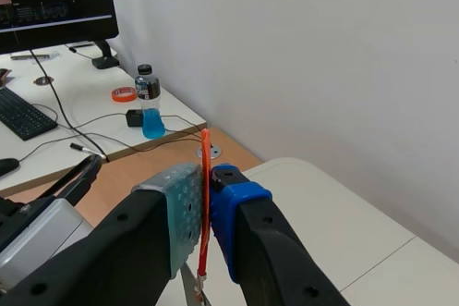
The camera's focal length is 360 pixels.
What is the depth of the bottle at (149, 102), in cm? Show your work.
True span ≈ 22.7 cm
Edges: (144, 65), (155, 138)
Span in the image = √((155 - 144)² + (138 - 65)²) = 74 px
Depth = focal length × true span / span in the image = 360 × 22.7 / 74 = 110.4 cm
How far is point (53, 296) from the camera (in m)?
0.06
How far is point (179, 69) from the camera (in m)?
1.27
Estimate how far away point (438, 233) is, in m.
0.67
